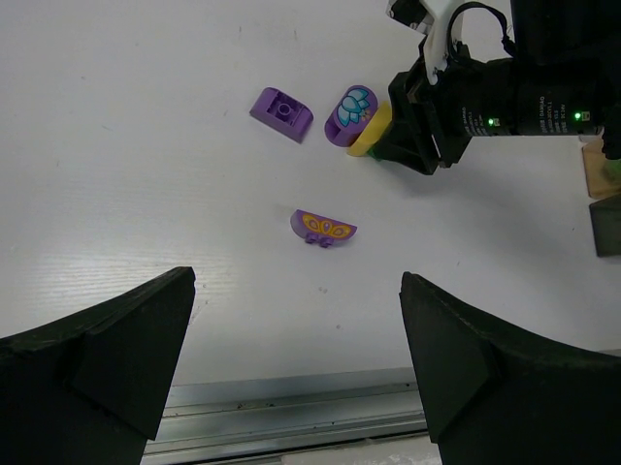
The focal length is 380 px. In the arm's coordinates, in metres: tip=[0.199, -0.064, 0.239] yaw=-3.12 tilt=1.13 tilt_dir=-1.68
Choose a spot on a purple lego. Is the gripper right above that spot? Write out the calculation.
Purple lego: pixel (277, 110)
Going straight down, the gripper lands at: (243, 305)
Error right in the picture ≈ 0.023 m
Error up in the picture ≈ 0.199 m
Picture right, in the arm's axes = (cos(yaw), sin(yaw)) = (cos(-3.12), sin(-3.12)) = (-1.000, -0.022)
Picture up, in the arm's axes = (-sin(yaw), cos(yaw)) = (0.022, -1.000)
Move = error right × picture right + error up × picture up = 0.023 × (-1.000, -0.022) + 0.199 × (0.022, -1.000) = (-0.019, -0.200) m
New position = tip + move = (0.199, -0.064) + (-0.019, -0.200) = (0.180, -0.264) m
Length of the move = √((-0.019)² + (-0.200)²) = 0.201 m
Lined up (within 0.02 m)? 0.201 ≥ 0.02, so no
